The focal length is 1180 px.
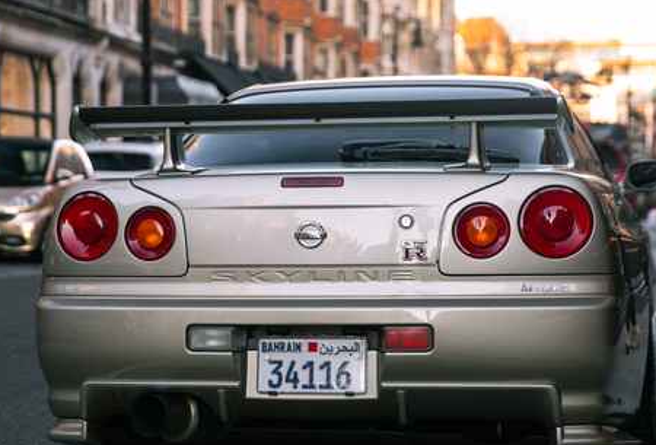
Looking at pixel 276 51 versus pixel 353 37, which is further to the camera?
pixel 353 37

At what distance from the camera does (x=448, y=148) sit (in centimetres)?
433

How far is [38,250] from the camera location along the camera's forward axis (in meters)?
16.1

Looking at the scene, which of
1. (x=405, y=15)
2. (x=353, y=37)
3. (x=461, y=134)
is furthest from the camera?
(x=405, y=15)

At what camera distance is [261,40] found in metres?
46.3

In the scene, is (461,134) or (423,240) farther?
(461,134)

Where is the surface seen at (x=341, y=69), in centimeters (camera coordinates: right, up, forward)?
(66, 734, 5649)

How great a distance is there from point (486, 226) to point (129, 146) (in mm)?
15772

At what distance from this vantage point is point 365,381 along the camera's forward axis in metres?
3.67

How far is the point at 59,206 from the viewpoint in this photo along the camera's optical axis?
4055 mm

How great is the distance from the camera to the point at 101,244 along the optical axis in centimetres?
394

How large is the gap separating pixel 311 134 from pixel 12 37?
24973mm

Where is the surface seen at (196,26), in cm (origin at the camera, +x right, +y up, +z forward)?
(-452, 669, 4024)

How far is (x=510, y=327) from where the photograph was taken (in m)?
3.62

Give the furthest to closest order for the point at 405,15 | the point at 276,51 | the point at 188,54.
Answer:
1. the point at 405,15
2. the point at 276,51
3. the point at 188,54

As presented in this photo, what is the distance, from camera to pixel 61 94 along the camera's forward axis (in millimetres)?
31336

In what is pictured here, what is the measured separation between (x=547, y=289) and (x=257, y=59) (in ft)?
140

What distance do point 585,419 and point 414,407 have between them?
1.75 feet

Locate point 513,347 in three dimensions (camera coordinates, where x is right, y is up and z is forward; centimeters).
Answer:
(57, -38, 362)

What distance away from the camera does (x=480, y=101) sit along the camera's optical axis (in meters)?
3.72

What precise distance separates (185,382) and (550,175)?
1343mm

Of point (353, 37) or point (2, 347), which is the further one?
point (353, 37)

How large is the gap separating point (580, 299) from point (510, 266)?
0.24m
